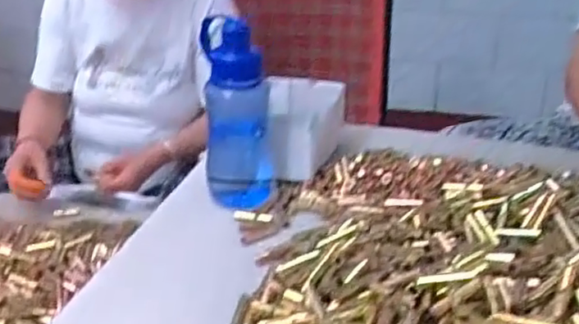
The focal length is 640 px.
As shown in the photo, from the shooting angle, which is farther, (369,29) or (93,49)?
(369,29)

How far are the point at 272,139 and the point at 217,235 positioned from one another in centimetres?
14.9

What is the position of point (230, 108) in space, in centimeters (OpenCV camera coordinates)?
(-6.6, -6.0, 71.4)

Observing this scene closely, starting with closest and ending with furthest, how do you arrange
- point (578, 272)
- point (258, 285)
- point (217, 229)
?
point (578, 272), point (258, 285), point (217, 229)

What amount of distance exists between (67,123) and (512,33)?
1036 millimetres

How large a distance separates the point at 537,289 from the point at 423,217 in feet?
0.747

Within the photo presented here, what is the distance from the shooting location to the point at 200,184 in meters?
0.784

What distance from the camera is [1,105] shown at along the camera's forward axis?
2064 mm

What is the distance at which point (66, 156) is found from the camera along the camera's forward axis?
1434 mm

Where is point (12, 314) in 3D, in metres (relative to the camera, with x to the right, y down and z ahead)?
(-0.347, 0.192, 0.806)

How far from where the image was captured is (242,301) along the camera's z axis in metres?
0.592

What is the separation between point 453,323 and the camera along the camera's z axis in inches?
18.16

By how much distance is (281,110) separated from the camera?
0.902 m

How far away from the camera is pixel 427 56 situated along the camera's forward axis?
1.591 meters

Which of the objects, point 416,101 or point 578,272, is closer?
point 578,272

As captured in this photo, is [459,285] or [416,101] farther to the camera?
[416,101]

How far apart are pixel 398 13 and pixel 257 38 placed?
1.264 ft

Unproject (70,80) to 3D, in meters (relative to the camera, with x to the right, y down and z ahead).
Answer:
(-0.451, -0.168, 1.321)

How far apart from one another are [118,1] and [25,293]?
0.624m

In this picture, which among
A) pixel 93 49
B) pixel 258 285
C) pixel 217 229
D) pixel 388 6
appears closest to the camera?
pixel 258 285

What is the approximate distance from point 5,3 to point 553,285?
6.355 feet

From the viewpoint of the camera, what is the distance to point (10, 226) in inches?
41.93

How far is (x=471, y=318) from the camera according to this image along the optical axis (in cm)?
45.9
